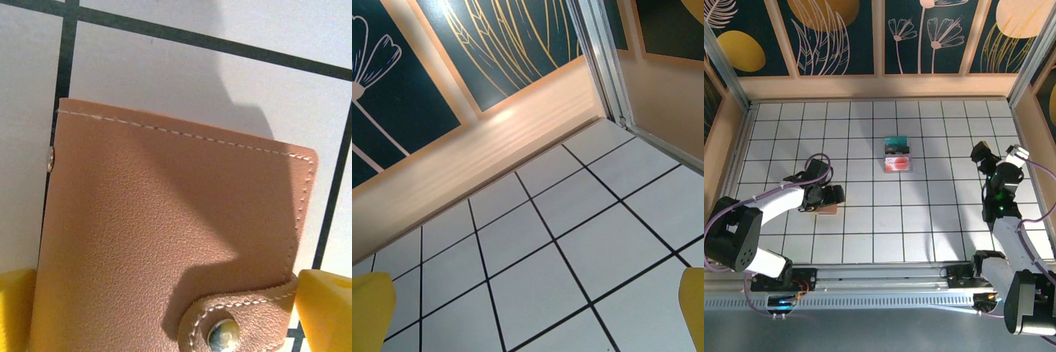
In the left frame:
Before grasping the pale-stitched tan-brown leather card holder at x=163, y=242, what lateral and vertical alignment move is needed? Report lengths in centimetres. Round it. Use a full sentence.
The gripper is lined up with the pale-stitched tan-brown leather card holder at x=163, y=242 once it moves 0 centimetres to the left and 3 centimetres up.

